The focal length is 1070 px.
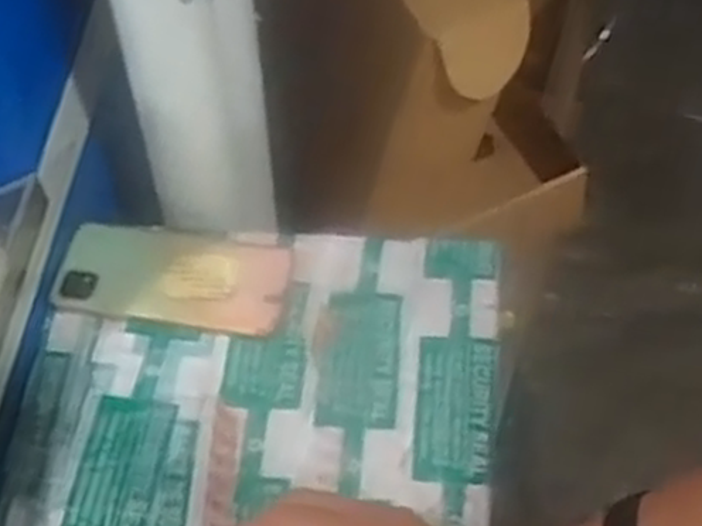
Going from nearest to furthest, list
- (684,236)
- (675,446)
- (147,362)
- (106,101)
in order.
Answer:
1. (147,362)
2. (106,101)
3. (675,446)
4. (684,236)

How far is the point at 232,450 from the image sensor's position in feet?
2.31

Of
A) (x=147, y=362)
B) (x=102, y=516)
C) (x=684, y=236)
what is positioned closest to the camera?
(x=102, y=516)

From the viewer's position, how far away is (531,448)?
1.43 m

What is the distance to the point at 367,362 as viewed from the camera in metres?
0.74

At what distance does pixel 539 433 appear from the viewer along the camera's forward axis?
1.44 meters

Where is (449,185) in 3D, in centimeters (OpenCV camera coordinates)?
(10.9, -8.4, 118.3)

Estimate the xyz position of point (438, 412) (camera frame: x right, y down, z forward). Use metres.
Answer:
(0.059, 0.100, 0.713)

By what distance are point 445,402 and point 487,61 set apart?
0.937ft

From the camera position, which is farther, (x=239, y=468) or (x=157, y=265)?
(x=157, y=265)

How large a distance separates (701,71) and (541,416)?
870mm

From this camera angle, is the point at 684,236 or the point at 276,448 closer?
the point at 276,448

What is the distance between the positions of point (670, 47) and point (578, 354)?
72.4 centimetres

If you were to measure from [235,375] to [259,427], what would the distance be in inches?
1.78

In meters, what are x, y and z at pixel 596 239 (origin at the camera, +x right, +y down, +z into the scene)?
(0.377, -0.035, 1.635)

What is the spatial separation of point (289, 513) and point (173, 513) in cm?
11.2

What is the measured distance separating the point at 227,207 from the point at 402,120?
361 millimetres

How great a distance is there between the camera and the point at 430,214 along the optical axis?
119.9 centimetres

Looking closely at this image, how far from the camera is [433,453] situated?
27.42 inches

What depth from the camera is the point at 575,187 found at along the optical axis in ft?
3.47

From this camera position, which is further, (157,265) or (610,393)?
(610,393)

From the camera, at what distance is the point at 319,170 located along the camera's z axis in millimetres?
1154

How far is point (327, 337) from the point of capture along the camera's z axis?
2.460ft
